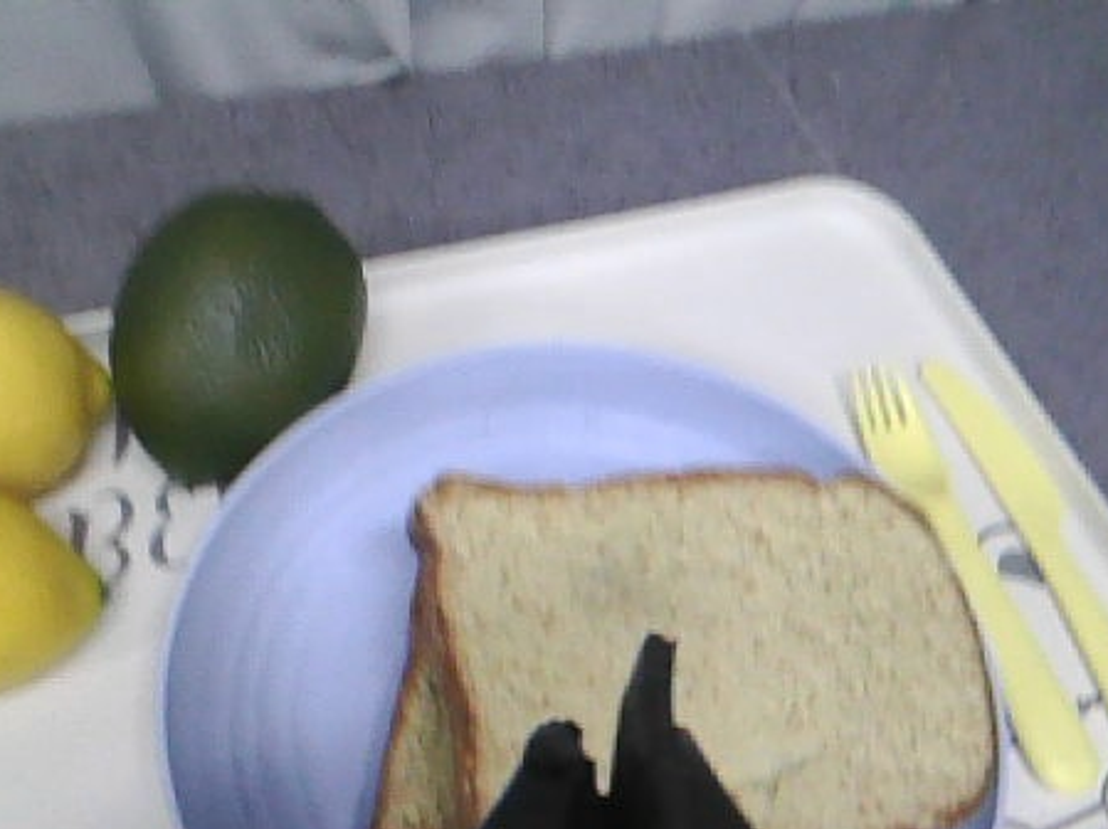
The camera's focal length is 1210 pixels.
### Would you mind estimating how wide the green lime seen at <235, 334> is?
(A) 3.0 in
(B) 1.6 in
A

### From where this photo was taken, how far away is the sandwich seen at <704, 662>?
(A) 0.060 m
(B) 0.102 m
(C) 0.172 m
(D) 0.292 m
D

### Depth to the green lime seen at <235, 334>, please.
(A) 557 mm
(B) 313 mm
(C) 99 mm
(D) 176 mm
B

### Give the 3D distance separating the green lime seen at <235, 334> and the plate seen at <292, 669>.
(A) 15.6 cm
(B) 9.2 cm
B

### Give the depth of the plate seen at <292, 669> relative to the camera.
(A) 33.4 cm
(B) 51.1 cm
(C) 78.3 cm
A

